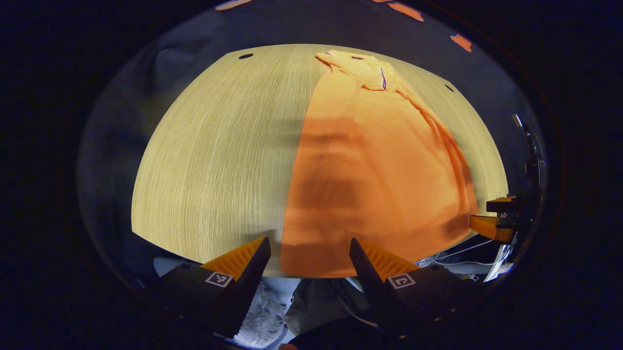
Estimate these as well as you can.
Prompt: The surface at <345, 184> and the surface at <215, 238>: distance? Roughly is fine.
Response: 19 centimeters

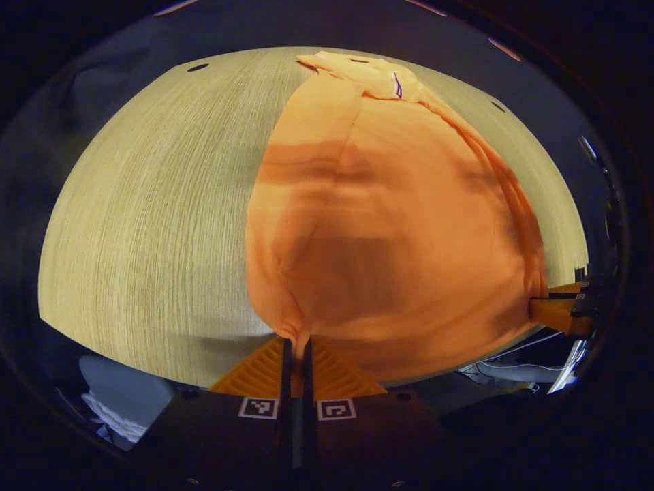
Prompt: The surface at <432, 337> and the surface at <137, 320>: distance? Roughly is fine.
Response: 25 centimeters

